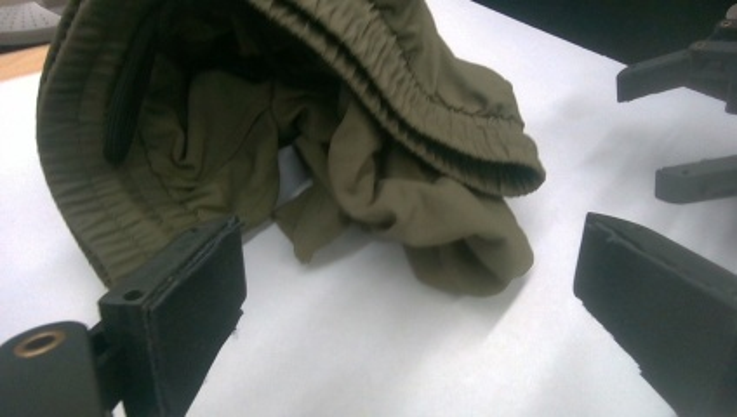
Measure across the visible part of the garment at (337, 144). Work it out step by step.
Real size ≈ 21.9 cm
Edge pixels: (37, 136), (535, 150)
Size in the image = sqrt((535 - 37)^2 + (150 - 136)^2) = 498 px
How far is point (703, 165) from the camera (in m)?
0.190
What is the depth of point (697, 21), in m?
0.427
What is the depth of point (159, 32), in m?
0.164
